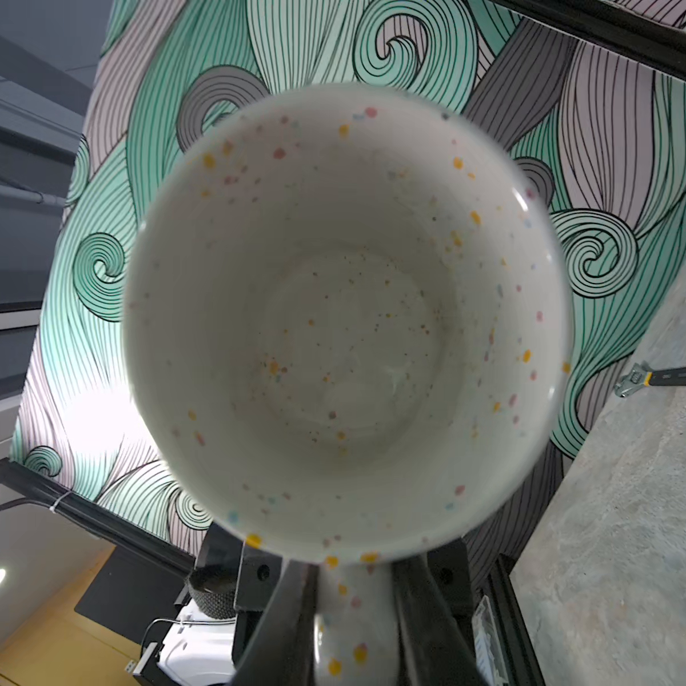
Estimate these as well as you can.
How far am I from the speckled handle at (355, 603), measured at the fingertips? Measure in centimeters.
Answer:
Roughly 1.4 cm.
